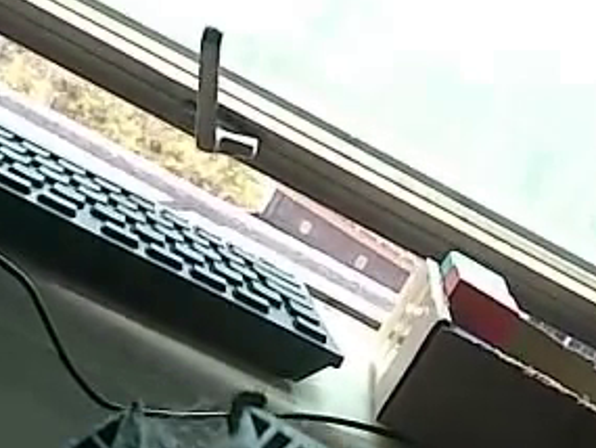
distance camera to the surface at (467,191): 79.5 centimetres.
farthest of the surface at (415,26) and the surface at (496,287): The surface at (415,26).
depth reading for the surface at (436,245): 78.2 centimetres.
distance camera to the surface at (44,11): 72.1 centimetres.
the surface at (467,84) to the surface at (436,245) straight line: 13.0 centimetres.
